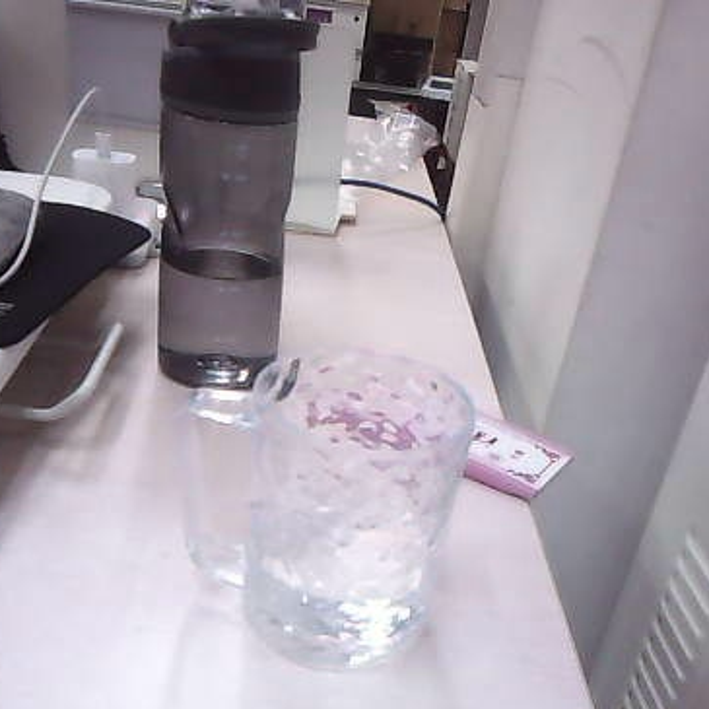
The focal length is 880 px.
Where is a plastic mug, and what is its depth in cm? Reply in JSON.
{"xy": [327, 471], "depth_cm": 28.1}
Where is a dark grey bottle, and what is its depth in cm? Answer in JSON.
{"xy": [228, 67], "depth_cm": 41.5}
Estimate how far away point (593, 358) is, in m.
0.52
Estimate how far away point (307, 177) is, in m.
0.76
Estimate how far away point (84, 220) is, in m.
0.54
